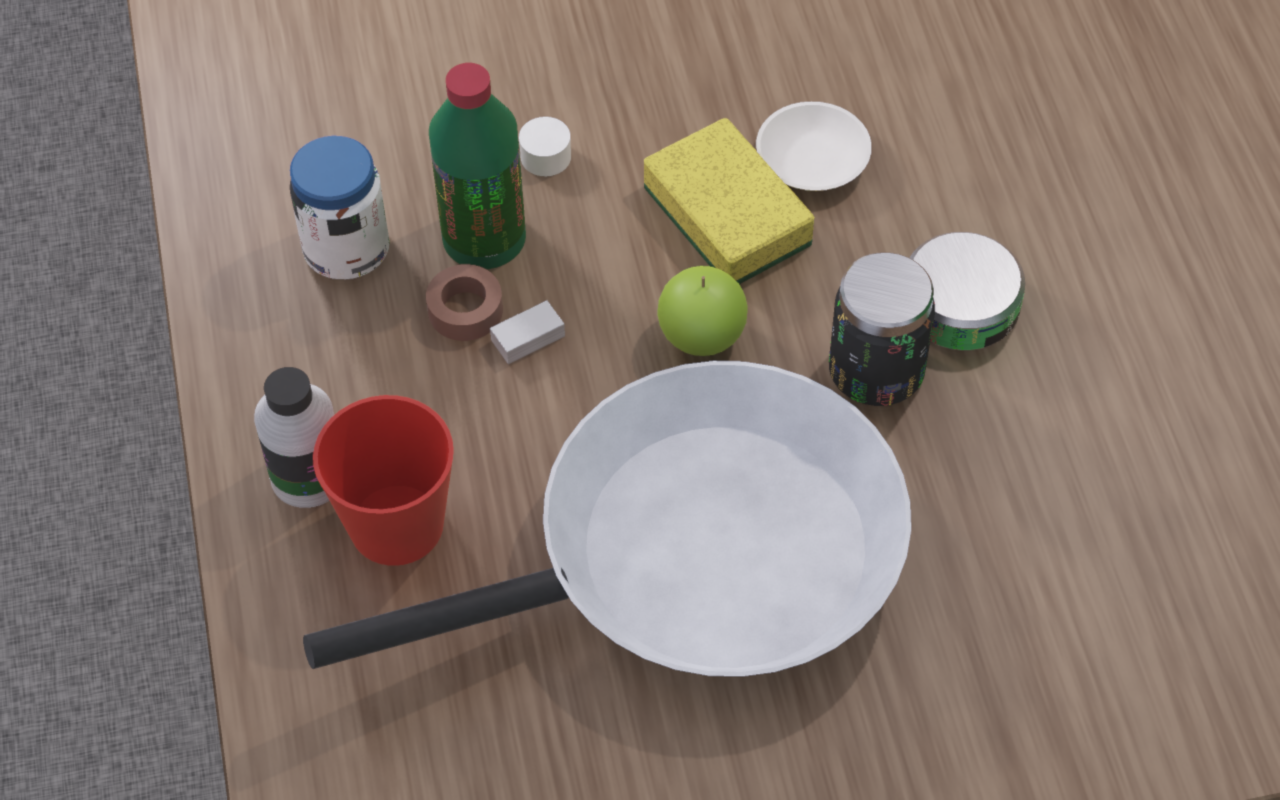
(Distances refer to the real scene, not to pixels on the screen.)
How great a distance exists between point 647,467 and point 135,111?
153.5 centimetres

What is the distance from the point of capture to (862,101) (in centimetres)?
177.4

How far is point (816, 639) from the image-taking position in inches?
59.55

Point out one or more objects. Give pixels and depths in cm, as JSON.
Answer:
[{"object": "block", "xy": [527, 332], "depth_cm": 163.7}, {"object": "cup", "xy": [387, 474], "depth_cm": 157.1}]

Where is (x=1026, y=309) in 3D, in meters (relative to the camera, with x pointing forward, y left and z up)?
(1.664, -0.276, 0.065)

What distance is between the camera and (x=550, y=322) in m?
1.642

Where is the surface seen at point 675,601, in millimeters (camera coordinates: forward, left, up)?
(1529, -23, -132)

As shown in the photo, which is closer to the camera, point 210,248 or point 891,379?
point 891,379

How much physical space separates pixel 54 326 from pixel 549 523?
1383 mm

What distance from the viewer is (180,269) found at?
66.55 inches

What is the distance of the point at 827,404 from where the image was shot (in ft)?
5.164

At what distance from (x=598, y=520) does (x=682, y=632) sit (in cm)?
10.2

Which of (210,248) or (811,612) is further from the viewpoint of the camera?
(210,248)

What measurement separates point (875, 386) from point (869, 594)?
160 millimetres

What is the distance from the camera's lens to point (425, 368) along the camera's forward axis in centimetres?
164.0

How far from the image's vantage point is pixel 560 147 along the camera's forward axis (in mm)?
1721

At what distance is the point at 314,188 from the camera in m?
1.609
